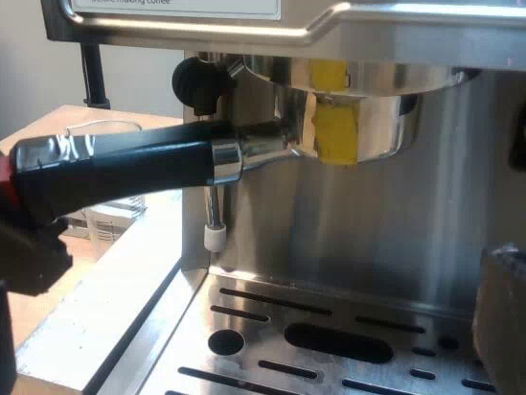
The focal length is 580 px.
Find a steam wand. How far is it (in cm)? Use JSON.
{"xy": [213, 213], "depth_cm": 33.9}
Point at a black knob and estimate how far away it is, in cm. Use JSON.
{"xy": [198, 83], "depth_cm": 30.1}
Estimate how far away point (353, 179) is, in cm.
31.1
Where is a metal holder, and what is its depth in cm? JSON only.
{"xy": [352, 131], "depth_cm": 22.4}
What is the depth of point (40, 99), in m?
1.467
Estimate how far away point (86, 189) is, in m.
0.213
